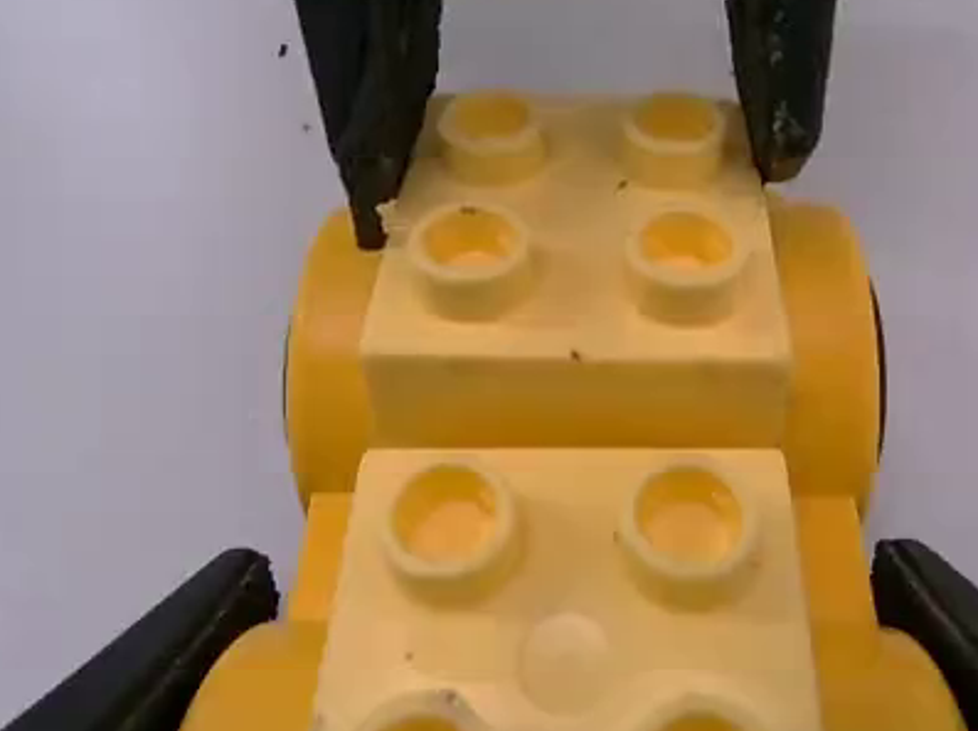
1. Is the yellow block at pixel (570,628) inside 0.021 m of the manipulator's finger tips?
No.
